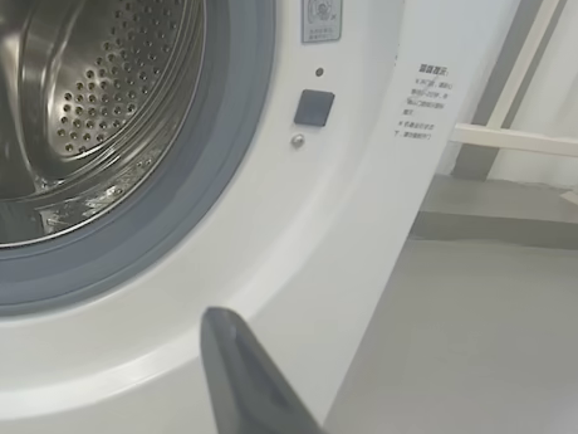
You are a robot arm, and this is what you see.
At what distance from the camera does the surface at [3, 249] appear, in millimetres?
Around 398 millimetres.

Estimate the real-world distance between the surface at [562, 312] and the surface at [358, 413]. Measure in millimetres.
That's roughly 671 millimetres.

What is the range offset of the surface at [562, 312] behind the surface at [302, 206], in millimetres?
That's about 978 millimetres.

Let me know the depth of the surface at [290, 238]. Measure in millimetres.
461 millimetres or so.

camera distance: the surface at [512, 97] less than the surface at [358, 413]?
No.

Tell me how far into the scene the surface at [557, 146] sits, measured from the camera. Measure in millimetres.
The surface at [557, 146] sits about 1809 millimetres away.

